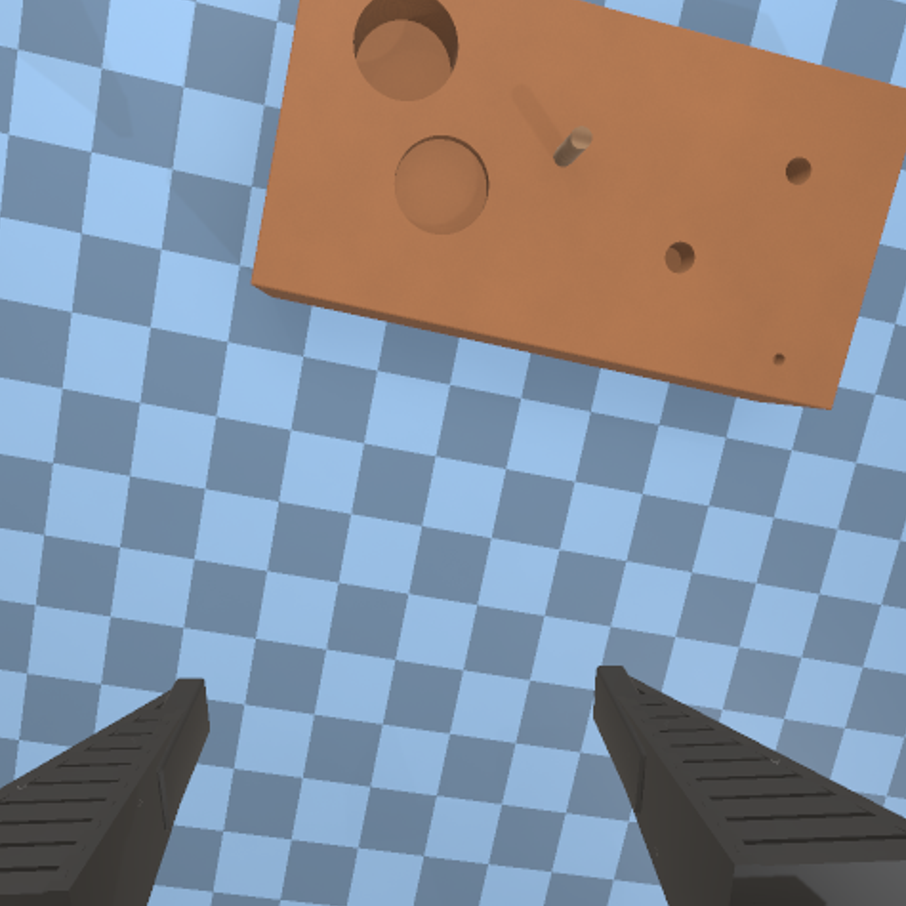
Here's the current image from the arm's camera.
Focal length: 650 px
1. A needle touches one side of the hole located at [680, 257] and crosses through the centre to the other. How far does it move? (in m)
0.011 m.
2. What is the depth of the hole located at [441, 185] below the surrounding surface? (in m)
0.004 m.
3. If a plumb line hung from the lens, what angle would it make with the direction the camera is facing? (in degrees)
11°.
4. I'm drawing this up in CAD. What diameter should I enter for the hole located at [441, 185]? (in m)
0.032 m.
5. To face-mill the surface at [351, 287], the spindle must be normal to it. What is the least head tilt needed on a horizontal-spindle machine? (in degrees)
90°.
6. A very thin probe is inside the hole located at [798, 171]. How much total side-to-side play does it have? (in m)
0.009 m.
